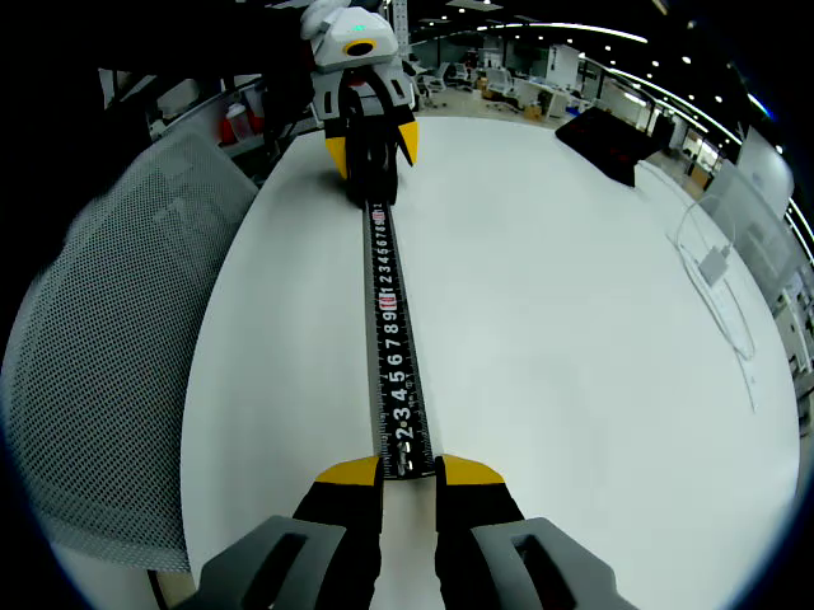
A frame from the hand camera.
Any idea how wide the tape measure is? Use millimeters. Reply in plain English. 26 millimetres or so.
